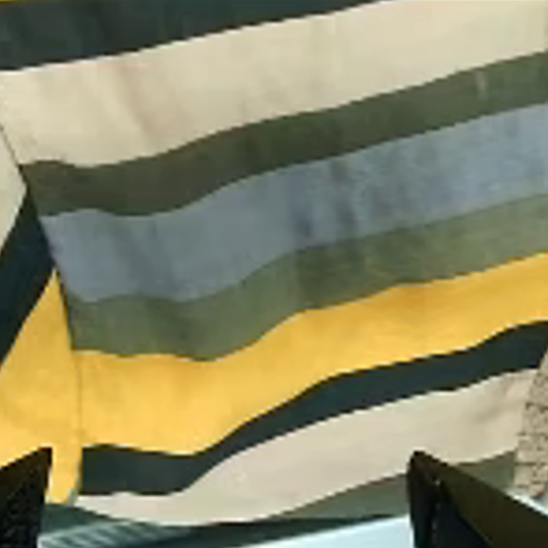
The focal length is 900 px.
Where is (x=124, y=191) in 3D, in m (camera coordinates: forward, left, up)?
(0.221, 0.037, 0.020)

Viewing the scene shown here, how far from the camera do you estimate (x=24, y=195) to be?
0.690 ft

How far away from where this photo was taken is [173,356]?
0.834ft

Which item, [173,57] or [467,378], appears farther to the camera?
[467,378]

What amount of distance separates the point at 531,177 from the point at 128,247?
116 millimetres

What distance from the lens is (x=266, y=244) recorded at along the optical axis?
0.25 m

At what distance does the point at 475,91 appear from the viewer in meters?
0.24

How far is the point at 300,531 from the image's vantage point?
31.1cm

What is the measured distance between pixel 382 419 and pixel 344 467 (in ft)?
0.07

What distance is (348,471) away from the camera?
0.30 metres

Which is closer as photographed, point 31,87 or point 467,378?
point 31,87

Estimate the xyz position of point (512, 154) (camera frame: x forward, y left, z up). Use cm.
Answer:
(25.4, -6.6, 3.3)

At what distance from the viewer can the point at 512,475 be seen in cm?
31.9

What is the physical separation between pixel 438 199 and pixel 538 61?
44 mm

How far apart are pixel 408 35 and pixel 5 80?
98 millimetres

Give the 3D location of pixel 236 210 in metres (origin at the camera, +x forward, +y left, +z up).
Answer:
(0.237, 0.010, 0.017)

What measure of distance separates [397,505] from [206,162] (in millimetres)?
152

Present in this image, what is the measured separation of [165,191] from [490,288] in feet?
0.36

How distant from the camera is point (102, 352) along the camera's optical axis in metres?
0.24

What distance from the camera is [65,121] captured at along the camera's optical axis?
20.6 centimetres

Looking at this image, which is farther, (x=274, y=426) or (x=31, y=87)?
(x=274, y=426)
